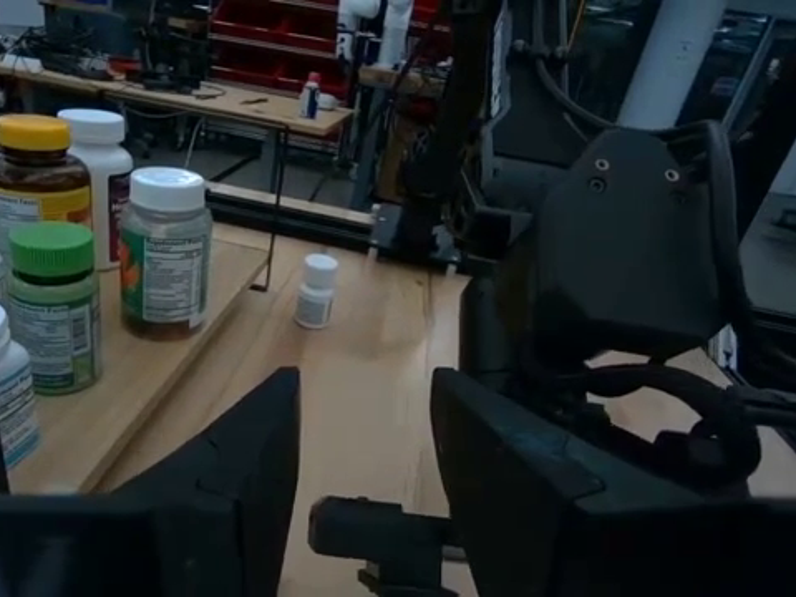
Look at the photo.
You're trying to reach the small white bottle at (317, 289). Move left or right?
left

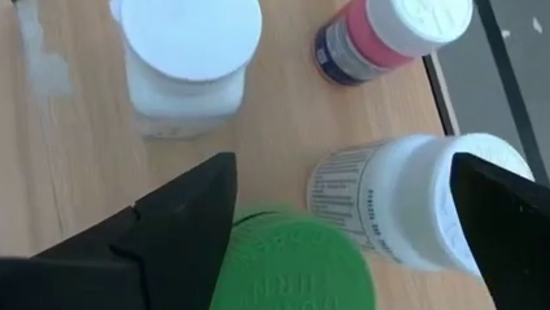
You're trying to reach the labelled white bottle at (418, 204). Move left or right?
right

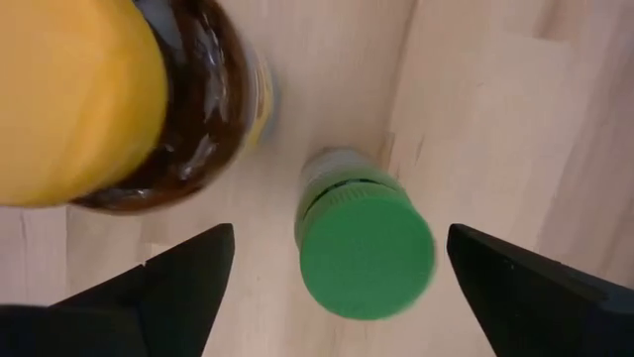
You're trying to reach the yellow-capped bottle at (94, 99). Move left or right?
left

